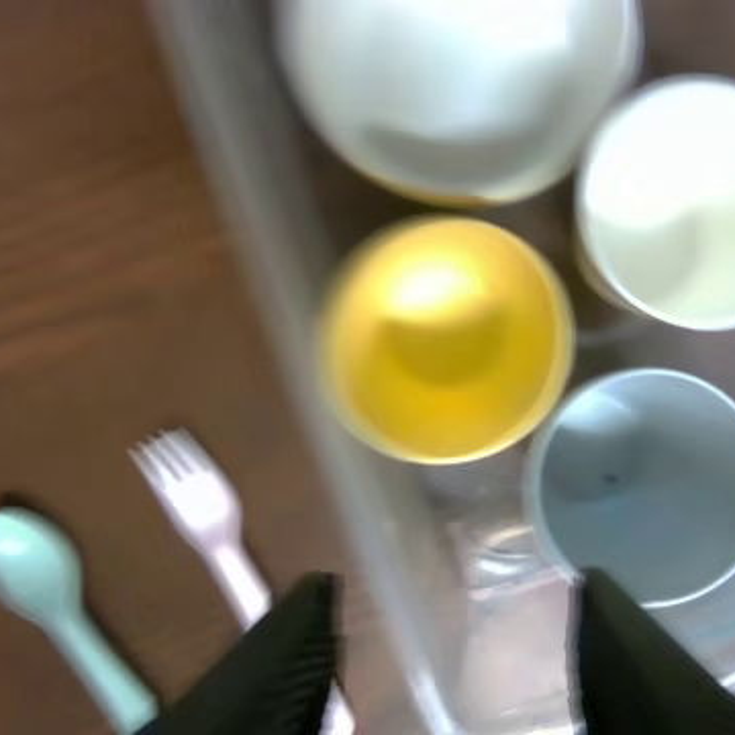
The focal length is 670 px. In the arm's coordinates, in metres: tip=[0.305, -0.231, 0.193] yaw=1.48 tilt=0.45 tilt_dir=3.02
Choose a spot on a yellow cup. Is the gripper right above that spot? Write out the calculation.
Yellow cup: pixel (446, 323)
Where the gripper would land: (431, 474)
Error right in the picture ≈ 0.005 m
Error up in the picture ≈ 0.048 m
Picture right, in the arm's axes = (cos(yaw), sin(yaw)) = (cos(1.48), sin(1.48)) = (0.091, 0.996)
Picture up, in the arm's axes = (-sin(yaw), cos(yaw)) = (-0.996, 0.091)
Move = error right × picture right + error up × picture up = 0.005 × (0.091, 0.996) + 0.048 × (-0.996, 0.091) = (-0.047, 0.009) m
New position = tip + move = (0.305, -0.231) + (-0.047, 0.009) = (0.258, -0.222) m
Length of the move = √((-0.047)² + 0.009²) = 0.048 m
Lined up (within 0.02 m)? 0.048 ≥ 0.02, so no
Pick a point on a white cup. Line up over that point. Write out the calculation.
White cup: pixel (701, 197)
Where the gripper would land: (431, 474)
Error right in the picture ≈ 0.103 m
Error up in the picture ≈ 0.099 m
Picture right, in the arm's axes = (cos(yaw), sin(yaw)) = (cos(1.48), sin(1.48)) = (0.091, 0.996)
Picture up, in the arm's axes = (-sin(yaw), cos(yaw)) = (-0.996, 0.091)
Move = error right × picture right + error up × picture up = 0.103 × (0.091, 0.996) + 0.099 × (-0.996, 0.091) = (-0.089, 0.112) m
New position = tip + move = (0.305, -0.231) + (-0.089, 0.112) = (0.216, -0.119) m
Length of the move = √((-0.089)² + 0.112²) = 0.143 m
Lined up before moving (within 0.02 m)? 0.143 ≥ 0.02, so no
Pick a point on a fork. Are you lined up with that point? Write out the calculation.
Fork: pixel (182, 472)
Where the gripper would land: (431, 474)
Error right in the picture ≈ -0.112 m
Error up in the picture ≈ -0.016 m
Picture right, in the arm's axes = (cos(yaw), sin(yaw)) = (cos(1.48), sin(1.48)) = (0.091, 0.996)
Picture up, in the arm's axes = (-sin(yaw), cos(yaw)) = (-0.996, 0.091)
Move = error right × picture right + error up × picture up = -0.112 × (0.091, 0.996) + (-0.016) × (-0.996, 0.091) = (0.006, -0.113) m
New position = tip + move = (0.305, -0.231) + (0.006, -0.113) = (0.311, -0.344) m
Length of the move = √(0.006² + (-0.113)²) = 0.113 m
Lined up (within 0.02 m)? 0.113 ≥ 0.02, so no
